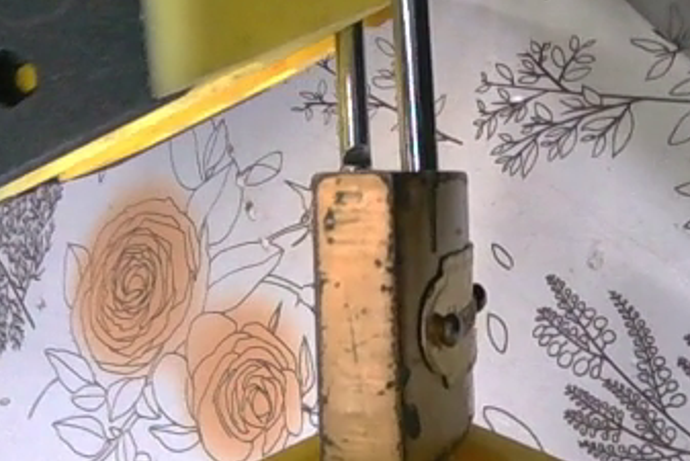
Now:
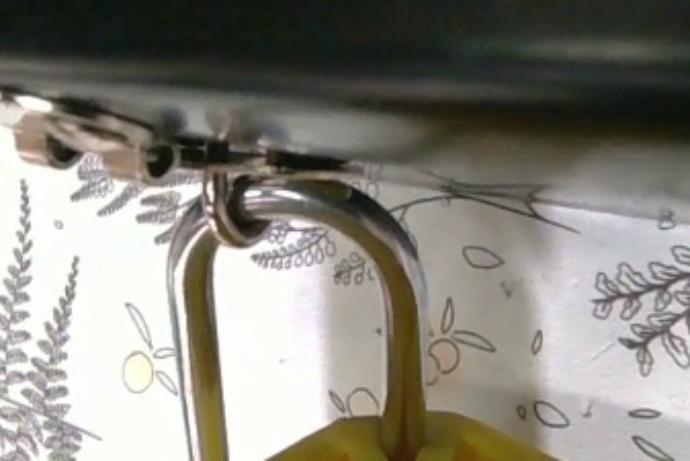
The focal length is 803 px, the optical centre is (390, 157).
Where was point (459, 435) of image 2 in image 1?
on the gripper
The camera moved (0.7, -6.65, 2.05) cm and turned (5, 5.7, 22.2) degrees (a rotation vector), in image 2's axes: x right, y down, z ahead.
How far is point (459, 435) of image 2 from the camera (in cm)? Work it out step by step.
Match in image 1: it moves with the camera, so can't triangulate
Depth ~ 8.4 cm
